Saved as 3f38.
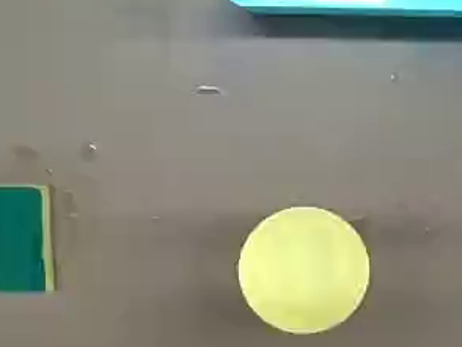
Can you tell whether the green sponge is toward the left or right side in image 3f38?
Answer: left
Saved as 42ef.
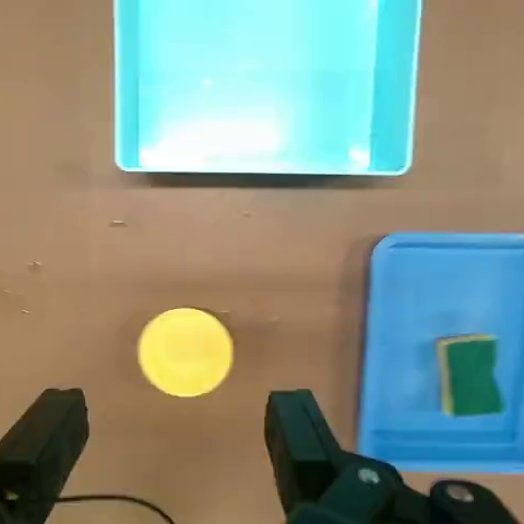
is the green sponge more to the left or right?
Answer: right
